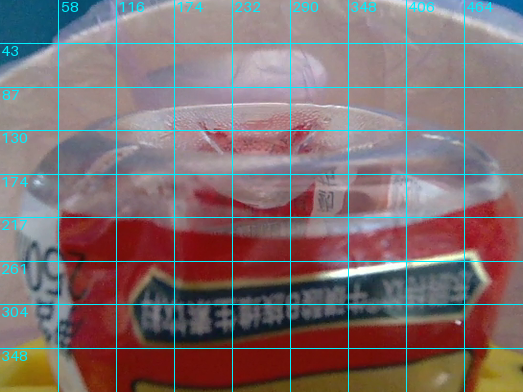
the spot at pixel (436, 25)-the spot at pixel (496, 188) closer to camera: The spot at pixel (436, 25).
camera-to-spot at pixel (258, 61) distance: 15.8 cm.
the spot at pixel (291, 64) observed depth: 15.8 cm.
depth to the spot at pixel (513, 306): 17.1 cm.
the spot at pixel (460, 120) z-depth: 13.8 cm.
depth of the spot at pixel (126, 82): 15.7 cm.
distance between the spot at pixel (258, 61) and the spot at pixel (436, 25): 6.9 cm.
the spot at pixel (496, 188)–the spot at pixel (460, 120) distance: 2.8 cm.
